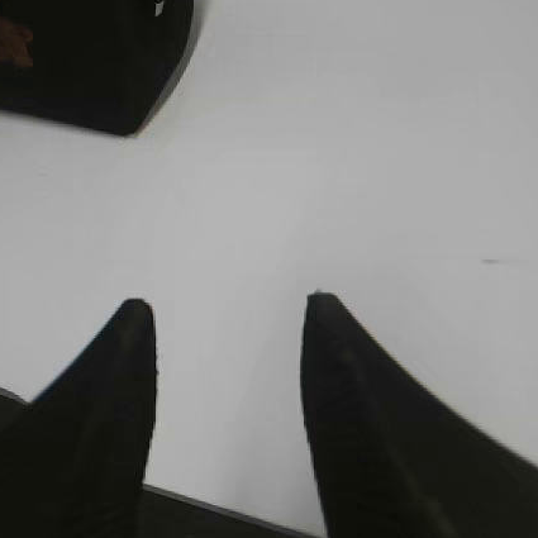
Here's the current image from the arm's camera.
### Based on the hand-eye camera, up or down to aim at the bag seen at 84,24?
up

### Advance the TCP 5.1 inches along its approach direction: would it remain short of the bag seen at 84,24? Reply YES or NO.
YES

### Left or right: which way must the jaws travel to line up with the bag seen at 84,24?
left

